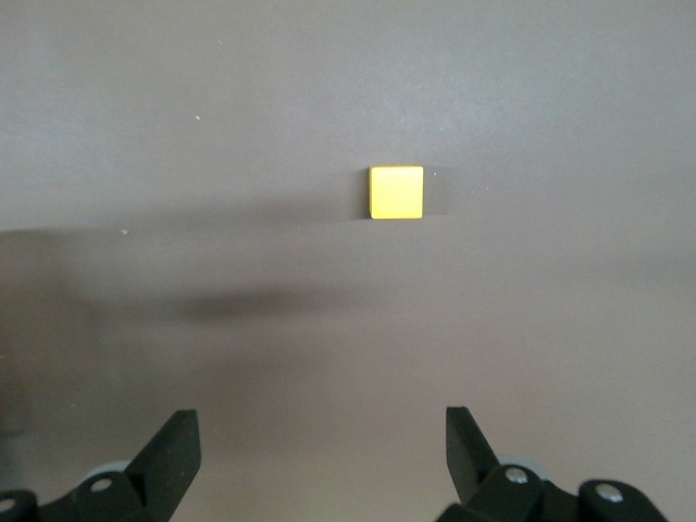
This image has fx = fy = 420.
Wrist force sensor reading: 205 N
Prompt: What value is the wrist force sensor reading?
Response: 205 N

Prompt: If I'm looking through this camera, how far away is the block at 396,193? Answer in meters.
Response: 0.410 meters

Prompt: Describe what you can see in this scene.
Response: A single yellow block sits on a plain grey surface, with soft shadows on either side of it. Two black gripper fingers with silver screws reach in from the bottom edge, and a larger blurry shadow lies across the left side.

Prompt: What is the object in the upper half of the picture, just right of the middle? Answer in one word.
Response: Block

Prompt: How far is the point at 632,246 from where the picture was taken? Answer in meters.
Response: 0.462 meters

Prompt: From the camera's point of view, is the point at 476,48 more than 0.2 meters away? (yes/no)
Response: yes

Prompt: How far is the block at 396,193 away from the point at 632,246? Answer in meters.
Response: 0.277 meters

